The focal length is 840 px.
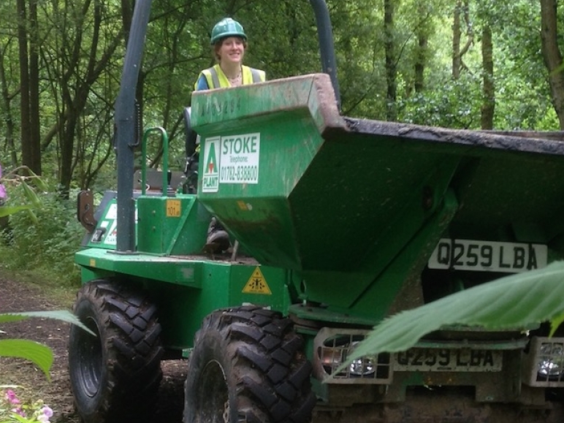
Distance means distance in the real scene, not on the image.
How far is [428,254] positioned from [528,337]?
777 mm

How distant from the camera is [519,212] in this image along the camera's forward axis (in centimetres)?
337

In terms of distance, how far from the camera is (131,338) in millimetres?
4687

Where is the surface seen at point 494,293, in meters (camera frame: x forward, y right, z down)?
(0.55, 0.14, 0.05)

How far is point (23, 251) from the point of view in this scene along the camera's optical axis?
14.5 m

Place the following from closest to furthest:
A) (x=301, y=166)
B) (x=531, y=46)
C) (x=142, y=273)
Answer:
(x=301, y=166), (x=142, y=273), (x=531, y=46)

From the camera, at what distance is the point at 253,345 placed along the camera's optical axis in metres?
3.36

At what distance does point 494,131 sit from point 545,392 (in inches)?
47.4

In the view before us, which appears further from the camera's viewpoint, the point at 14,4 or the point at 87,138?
the point at 87,138

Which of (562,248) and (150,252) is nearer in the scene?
(562,248)

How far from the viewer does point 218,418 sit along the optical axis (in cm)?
373

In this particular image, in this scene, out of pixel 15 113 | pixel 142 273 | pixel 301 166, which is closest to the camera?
pixel 301 166

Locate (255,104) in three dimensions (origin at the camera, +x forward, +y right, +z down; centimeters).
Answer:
(327, -10, -42)

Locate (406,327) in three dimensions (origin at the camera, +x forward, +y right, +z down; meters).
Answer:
(0.57, 0.08, 0.08)

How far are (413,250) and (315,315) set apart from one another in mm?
592

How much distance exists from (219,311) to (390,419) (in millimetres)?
872

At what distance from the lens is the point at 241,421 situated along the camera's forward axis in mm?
3192

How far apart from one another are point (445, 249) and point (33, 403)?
3.02 m

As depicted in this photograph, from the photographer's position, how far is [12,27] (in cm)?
1739

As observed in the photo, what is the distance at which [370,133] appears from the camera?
2.74m

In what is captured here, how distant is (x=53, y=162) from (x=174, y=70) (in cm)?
1096

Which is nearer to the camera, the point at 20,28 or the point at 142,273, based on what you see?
the point at 142,273

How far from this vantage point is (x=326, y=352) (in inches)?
132
